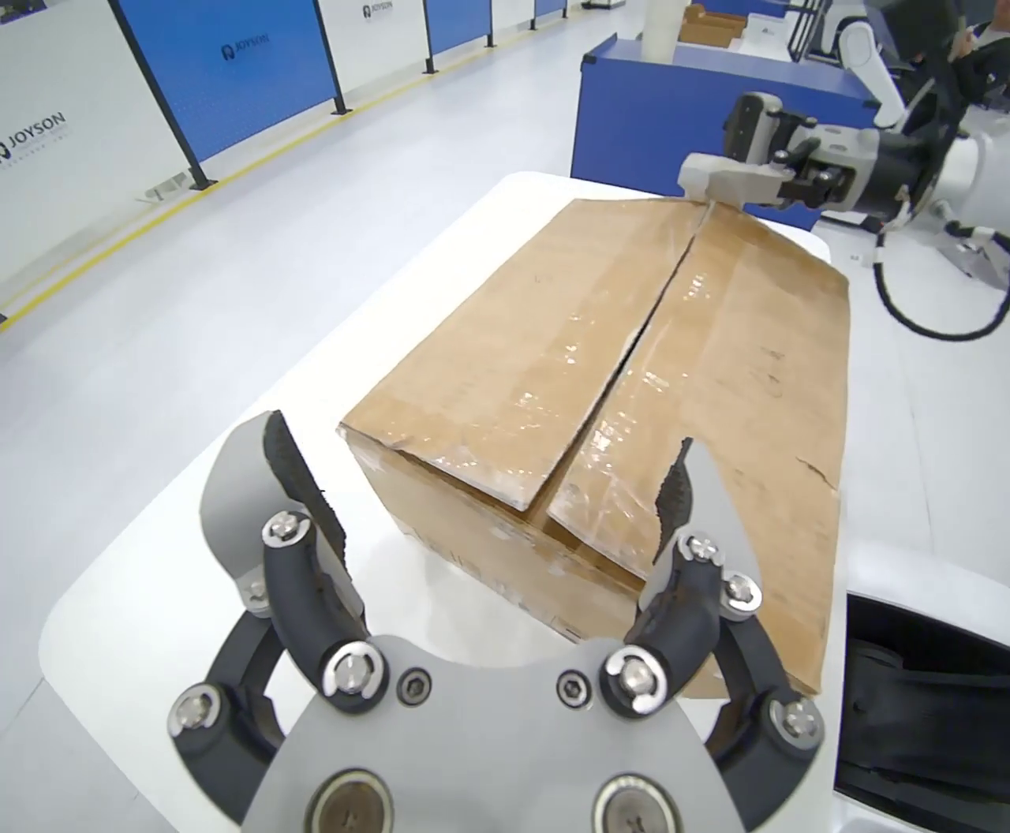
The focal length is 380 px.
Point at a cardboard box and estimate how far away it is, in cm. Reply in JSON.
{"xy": [524, 438], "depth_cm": 17.8}
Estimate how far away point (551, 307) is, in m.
0.244
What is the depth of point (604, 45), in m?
0.919
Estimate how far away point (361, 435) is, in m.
0.196
